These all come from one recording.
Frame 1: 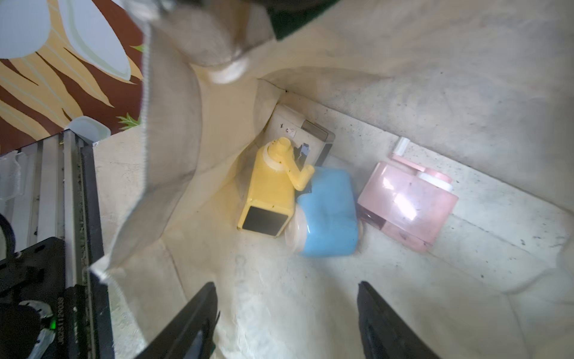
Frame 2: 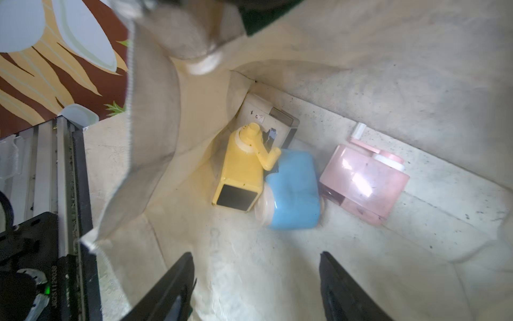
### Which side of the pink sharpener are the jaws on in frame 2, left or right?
left

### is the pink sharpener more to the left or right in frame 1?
right

